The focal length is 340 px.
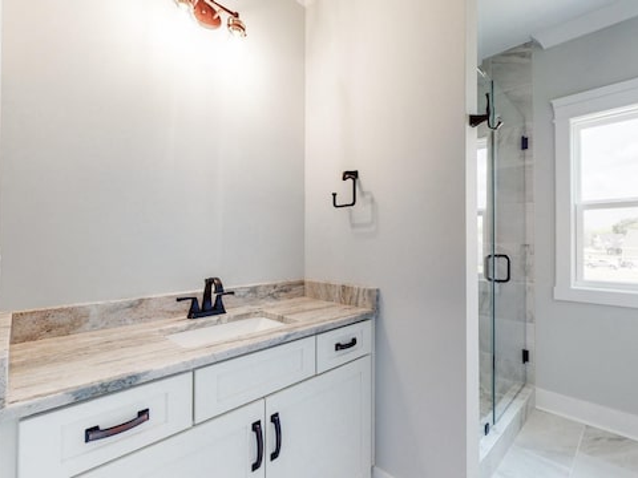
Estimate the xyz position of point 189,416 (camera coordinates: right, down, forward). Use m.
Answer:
(-0.40, 0.56, 1.13)

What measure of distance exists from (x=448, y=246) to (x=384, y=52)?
1026 millimetres

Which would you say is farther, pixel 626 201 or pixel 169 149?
pixel 626 201

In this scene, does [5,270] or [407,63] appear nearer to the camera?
[5,270]

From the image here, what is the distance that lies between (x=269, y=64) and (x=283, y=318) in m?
1.41

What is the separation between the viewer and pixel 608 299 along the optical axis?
210 centimetres

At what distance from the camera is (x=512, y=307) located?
244cm

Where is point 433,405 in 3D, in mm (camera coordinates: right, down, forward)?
(532, 763, 1523)

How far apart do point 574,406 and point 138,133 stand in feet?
10.2

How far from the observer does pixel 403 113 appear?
1.64 meters

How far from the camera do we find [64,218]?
143 cm

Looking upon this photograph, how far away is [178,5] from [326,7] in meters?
0.82

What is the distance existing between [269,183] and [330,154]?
392 mm

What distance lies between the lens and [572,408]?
7.33 feet

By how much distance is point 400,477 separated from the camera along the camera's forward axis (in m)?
1.63

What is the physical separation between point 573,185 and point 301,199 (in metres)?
1.93

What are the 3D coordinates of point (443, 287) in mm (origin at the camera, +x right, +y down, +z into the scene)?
(567, 219, 1501)

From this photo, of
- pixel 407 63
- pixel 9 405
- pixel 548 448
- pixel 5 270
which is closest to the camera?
pixel 9 405

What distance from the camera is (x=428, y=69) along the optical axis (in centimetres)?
153

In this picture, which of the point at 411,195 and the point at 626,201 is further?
the point at 626,201

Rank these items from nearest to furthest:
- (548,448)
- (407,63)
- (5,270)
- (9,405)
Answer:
(9,405), (5,270), (407,63), (548,448)

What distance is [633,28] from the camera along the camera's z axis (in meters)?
2.00

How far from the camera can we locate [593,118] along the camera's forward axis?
7.18 feet
